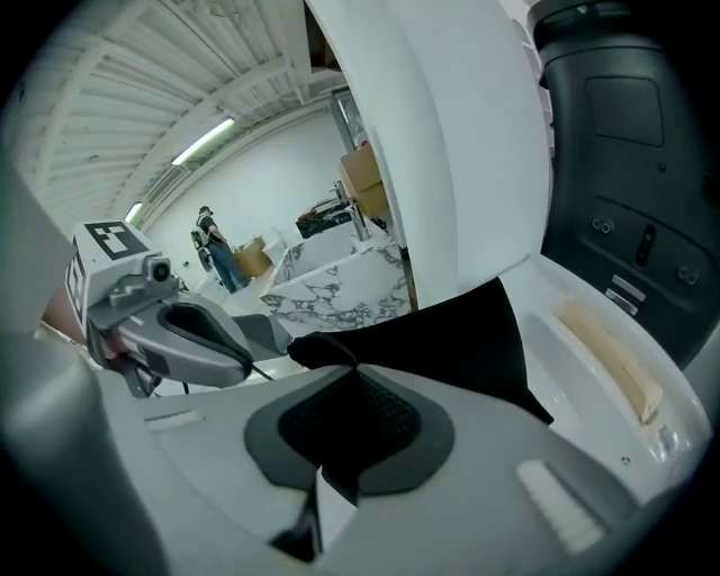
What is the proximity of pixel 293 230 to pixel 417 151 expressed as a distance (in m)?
3.718

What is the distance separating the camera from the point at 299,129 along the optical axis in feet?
8.162

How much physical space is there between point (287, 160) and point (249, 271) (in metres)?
2.385

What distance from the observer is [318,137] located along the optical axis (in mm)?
2621

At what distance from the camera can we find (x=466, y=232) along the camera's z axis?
0.212 m

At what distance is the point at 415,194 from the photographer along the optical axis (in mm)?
278

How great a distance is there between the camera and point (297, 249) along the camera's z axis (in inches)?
34.29

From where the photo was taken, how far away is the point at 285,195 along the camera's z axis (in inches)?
121.92

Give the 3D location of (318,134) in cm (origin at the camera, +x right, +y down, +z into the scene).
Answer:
(-70.0, -283.9, 258.4)

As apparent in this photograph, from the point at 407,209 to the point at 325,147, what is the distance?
3491 mm

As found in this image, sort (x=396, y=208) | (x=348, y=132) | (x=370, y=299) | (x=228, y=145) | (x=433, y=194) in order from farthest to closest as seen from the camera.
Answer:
(x=228, y=145), (x=348, y=132), (x=396, y=208), (x=370, y=299), (x=433, y=194)

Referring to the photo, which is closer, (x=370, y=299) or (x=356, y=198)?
(x=370, y=299)

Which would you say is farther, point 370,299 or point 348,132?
point 348,132

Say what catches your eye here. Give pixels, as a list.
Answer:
- black fabric [450, 332]

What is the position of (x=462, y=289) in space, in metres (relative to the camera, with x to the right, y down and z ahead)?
(0.186, 0.010, 0.267)

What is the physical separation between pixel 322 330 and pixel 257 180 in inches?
145.21

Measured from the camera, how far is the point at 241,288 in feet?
10.624

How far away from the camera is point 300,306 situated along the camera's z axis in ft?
1.786
